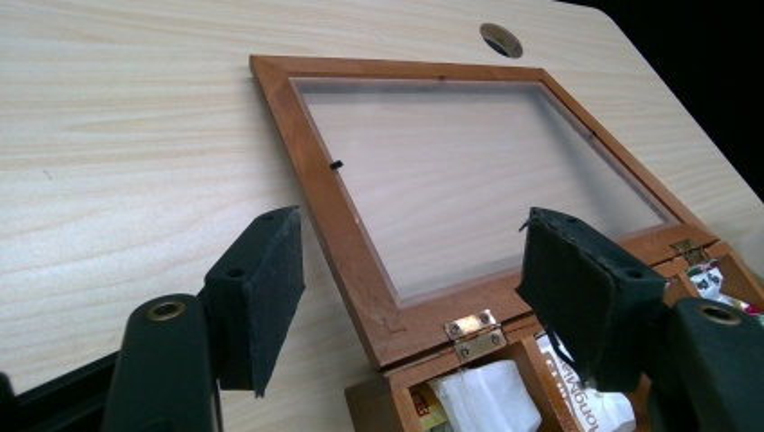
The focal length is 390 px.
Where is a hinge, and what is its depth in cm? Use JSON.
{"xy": [476, 333], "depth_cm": 15.5}
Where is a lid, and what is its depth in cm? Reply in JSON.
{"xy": [433, 146], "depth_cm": 27.3}
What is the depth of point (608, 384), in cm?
7.5
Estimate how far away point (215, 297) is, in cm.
7.0
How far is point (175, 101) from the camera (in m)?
0.21
